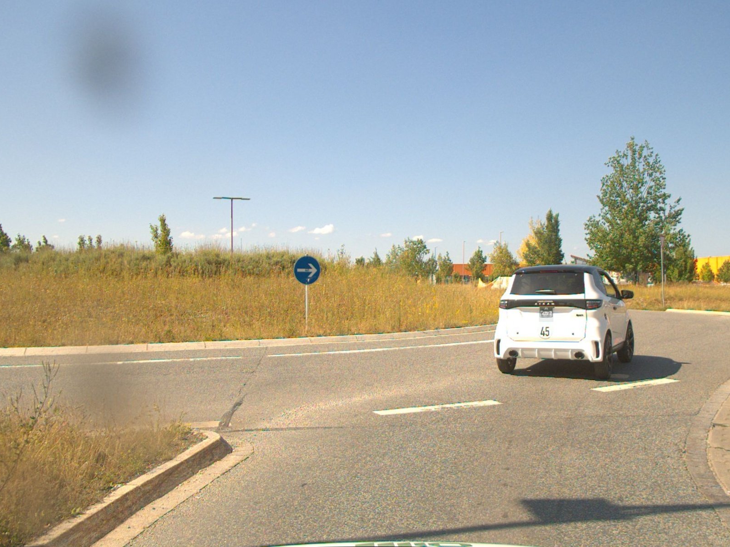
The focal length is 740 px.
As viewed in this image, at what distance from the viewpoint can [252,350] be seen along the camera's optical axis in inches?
510

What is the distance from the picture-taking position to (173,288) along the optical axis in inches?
723

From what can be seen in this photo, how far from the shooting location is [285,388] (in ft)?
29.6

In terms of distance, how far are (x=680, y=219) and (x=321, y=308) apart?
43502 millimetres

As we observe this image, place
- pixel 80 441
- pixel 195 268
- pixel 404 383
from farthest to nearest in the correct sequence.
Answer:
1. pixel 195 268
2. pixel 404 383
3. pixel 80 441

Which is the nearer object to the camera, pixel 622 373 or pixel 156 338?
pixel 622 373

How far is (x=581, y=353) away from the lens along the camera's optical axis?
369 inches

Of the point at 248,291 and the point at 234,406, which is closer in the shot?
the point at 234,406

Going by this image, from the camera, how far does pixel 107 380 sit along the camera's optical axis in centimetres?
991

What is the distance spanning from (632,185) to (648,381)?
4540 centimetres

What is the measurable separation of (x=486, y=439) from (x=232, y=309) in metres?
11.5

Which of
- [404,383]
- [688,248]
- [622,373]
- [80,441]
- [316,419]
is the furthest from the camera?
[688,248]

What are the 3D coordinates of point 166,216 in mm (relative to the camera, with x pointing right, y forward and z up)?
(-6301, 23494, 1724)

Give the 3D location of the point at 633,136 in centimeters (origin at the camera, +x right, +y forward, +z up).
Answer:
(1938, 5276, 938)

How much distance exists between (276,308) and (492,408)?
1013 centimetres

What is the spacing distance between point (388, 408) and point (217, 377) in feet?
10.1

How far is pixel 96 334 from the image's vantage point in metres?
13.8

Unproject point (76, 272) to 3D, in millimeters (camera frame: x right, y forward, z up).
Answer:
(-7993, 20545, 15)

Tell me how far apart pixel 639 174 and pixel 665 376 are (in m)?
44.4

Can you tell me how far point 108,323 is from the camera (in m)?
13.9

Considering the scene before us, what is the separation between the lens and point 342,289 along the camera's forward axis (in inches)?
764

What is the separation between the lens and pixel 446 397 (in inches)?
332

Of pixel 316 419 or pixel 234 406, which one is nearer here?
pixel 316 419
